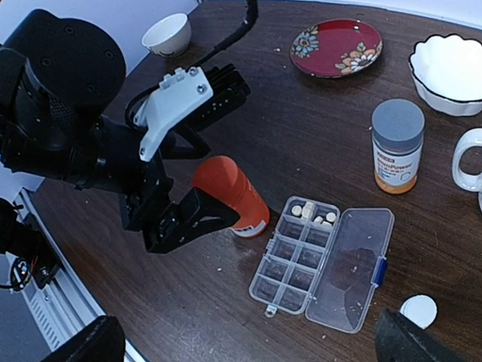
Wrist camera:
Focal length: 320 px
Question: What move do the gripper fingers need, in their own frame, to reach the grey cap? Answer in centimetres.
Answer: 14.0 centimeters right, 1.7 centimeters up and 20.4 centimeters forward

